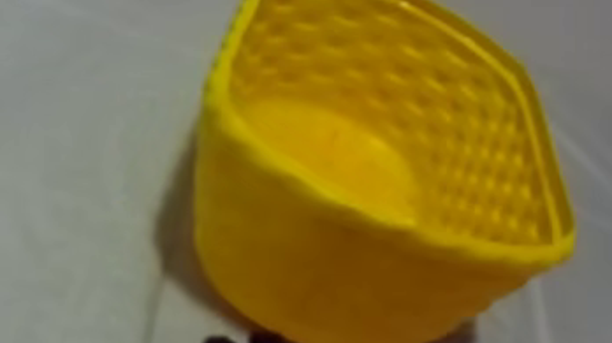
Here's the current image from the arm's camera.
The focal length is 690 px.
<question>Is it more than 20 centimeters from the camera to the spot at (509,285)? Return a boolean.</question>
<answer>True</answer>
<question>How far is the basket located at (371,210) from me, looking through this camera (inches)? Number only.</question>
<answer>9.6</answer>
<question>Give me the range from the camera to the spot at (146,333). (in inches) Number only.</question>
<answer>11.6</answer>
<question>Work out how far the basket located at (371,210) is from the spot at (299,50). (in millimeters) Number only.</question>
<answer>205</answer>
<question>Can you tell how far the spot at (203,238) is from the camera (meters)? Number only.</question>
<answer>0.309</answer>
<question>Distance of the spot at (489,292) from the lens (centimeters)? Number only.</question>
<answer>28.3</answer>
